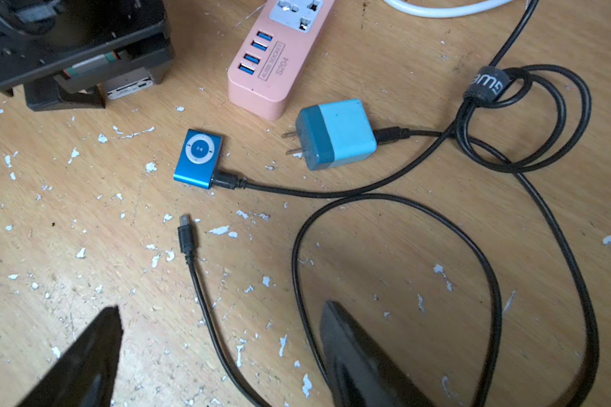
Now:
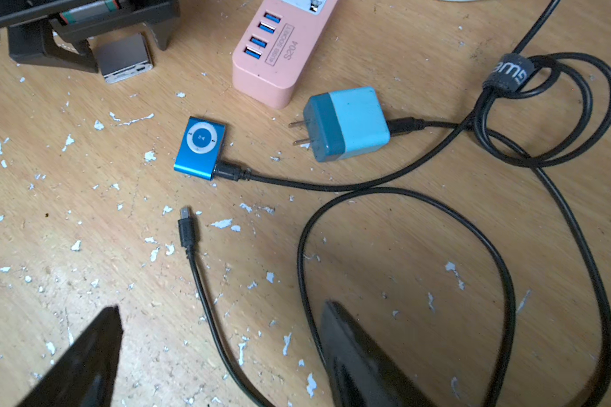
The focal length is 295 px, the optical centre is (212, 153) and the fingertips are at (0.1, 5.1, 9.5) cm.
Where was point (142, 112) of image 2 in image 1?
[144, 125]
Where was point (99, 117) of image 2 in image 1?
[103, 130]
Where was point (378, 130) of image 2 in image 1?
[365, 139]
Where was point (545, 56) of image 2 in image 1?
[519, 68]
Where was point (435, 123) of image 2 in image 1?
[420, 131]
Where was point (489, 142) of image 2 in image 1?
[471, 149]
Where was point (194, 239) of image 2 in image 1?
[193, 245]
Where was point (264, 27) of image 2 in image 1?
[257, 45]
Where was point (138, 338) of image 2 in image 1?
[140, 342]
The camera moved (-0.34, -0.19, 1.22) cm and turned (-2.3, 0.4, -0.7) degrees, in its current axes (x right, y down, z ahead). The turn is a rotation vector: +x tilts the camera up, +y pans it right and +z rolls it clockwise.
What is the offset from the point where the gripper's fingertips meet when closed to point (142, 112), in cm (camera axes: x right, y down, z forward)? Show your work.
Same point in image 1: (144, 125)
Lens distortion: small
Without the rotation = (144, 125) rotated by (2.3, -0.4, 0.7) degrees = (142, 112)
Shift in x = 142 − 142 = 0 px, too small to triangulate
Depth ≈ 23.7 cm
Right of the camera ≈ -5.6 cm
Down from the camera ≈ -3.1 cm
From the fingertips = (right, down, depth) − fingertips = (-5.6, -3.1, 23.7) − (0.1, 5.1, 9.5) = (-5.7, -8.2, 14.2) cm
Is that point where the fingertips would close? no
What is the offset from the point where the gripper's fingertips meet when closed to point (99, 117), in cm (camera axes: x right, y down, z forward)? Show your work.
Same point in image 1: (103, 130)
Lens distortion: small
Without the rotation = (103, 130) rotated by (2.3, -0.4, 0.7) degrees = (101, 117)
Shift in x = 101 − 99 = 2 px, too small to triangulate
Depth ≈ 23.9 cm
Right of the camera ≈ -9.2 cm
Down from the camera ≈ -2.7 cm
From the fingertips = (right, down, depth) − fingertips = (-9.2, -2.7, 23.9) − (0.1, 5.1, 9.5) = (-9.3, -7.8, 14.4) cm
Is that point where the fingertips would close? no
